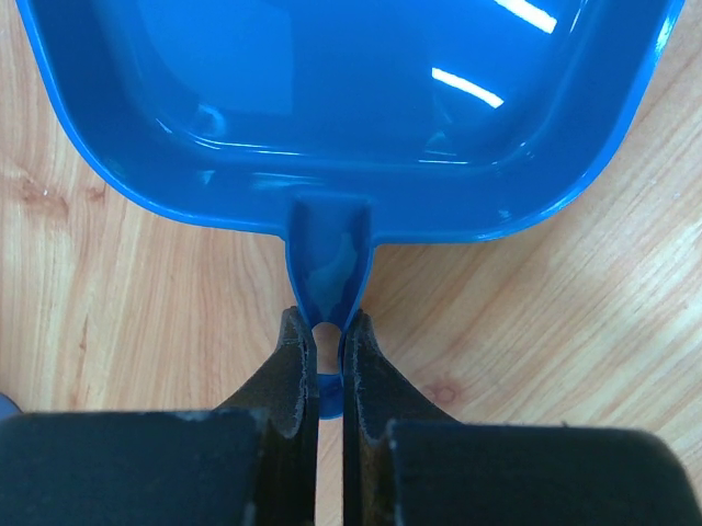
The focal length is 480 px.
<question>How far back from the lens is the dustpan handle @ 329,258? In cm, please. Reply in plain English.</question>
<answer>The depth of the dustpan handle @ 329,258 is 12 cm.</answer>
<question>Is the surface at 94,117 in front of the surface at 166,310, as seen from the camera?</question>
<answer>Yep.</answer>
<question>Report the depth value at the surface at 27,286. In cm, please. Reply in plain English.</question>
<answer>Looking through the camera, the surface at 27,286 is about 21 cm away.</answer>
<question>Tell me the distance from the camera to the surface at 660,276. In cm, please. Reply in plain English.</question>
<answer>In camera coordinates, the surface at 660,276 has a depth of 12 cm.</answer>
<question>how far the surface at 77,116 from the dustpan handle @ 329,258
In cm, please. Reply in plain English.</question>
<answer>Between the surface at 77,116 and the dustpan handle @ 329,258, the distance is 7 cm.</answer>
<question>Is the surface at 559,298 at less than 27 cm from the camera?</question>
<answer>Yep.</answer>
